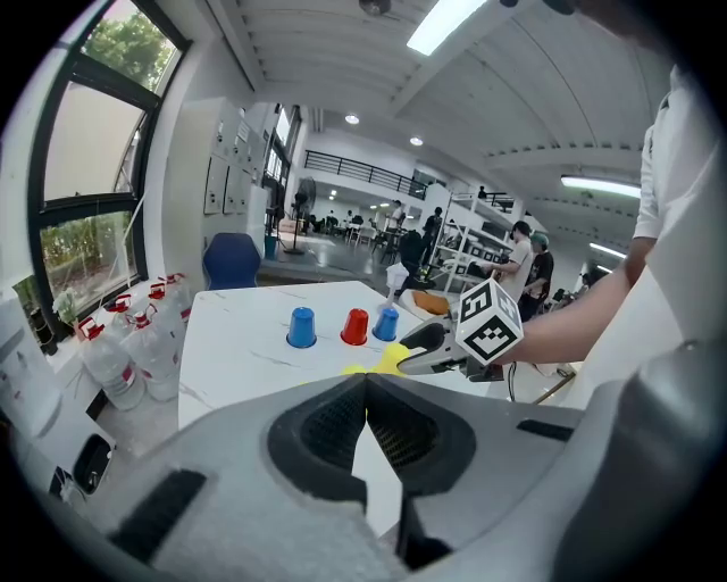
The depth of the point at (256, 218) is 1.92 metres.
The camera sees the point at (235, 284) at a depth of 1.21 metres.
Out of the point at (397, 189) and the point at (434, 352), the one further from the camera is the point at (397, 189).
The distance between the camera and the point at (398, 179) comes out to 4.47 metres.
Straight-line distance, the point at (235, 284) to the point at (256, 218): 1.18 metres.
